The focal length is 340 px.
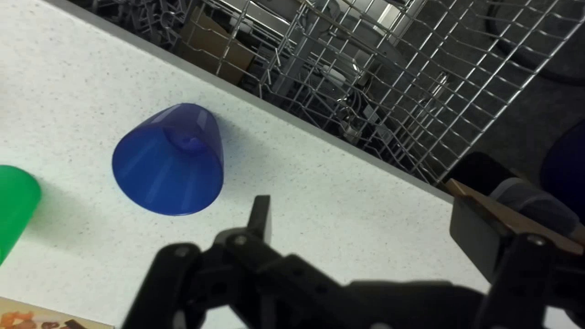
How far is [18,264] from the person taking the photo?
378 millimetres

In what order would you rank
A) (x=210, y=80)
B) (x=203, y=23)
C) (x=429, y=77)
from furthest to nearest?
(x=203, y=23) > (x=429, y=77) > (x=210, y=80)

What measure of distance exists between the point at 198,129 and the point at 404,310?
19.1cm

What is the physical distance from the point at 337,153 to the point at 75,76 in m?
0.239

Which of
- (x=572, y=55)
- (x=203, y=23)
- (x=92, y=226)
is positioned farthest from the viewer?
(x=572, y=55)

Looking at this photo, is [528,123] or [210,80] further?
[528,123]

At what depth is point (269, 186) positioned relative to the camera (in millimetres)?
346

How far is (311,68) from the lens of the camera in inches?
23.61

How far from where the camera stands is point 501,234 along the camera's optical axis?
125 mm

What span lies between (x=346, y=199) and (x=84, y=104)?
0.866ft

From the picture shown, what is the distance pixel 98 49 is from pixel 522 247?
1.000 ft

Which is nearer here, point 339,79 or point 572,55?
point 339,79

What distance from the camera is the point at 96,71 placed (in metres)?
0.277

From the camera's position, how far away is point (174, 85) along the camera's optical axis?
287mm

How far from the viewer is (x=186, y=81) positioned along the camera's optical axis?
11.25 inches

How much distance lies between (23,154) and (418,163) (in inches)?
20.36

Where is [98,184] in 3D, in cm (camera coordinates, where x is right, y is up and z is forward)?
(-19.4, -1.9, 33.2)

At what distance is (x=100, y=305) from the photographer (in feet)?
1.384

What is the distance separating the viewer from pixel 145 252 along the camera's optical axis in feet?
1.250

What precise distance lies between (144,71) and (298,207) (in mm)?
197

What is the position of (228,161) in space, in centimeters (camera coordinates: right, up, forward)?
(-6.4, 0.3, 32.8)

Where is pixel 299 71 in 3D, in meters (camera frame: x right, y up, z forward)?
(0.008, 0.160, 0.568)

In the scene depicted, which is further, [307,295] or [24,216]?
[24,216]
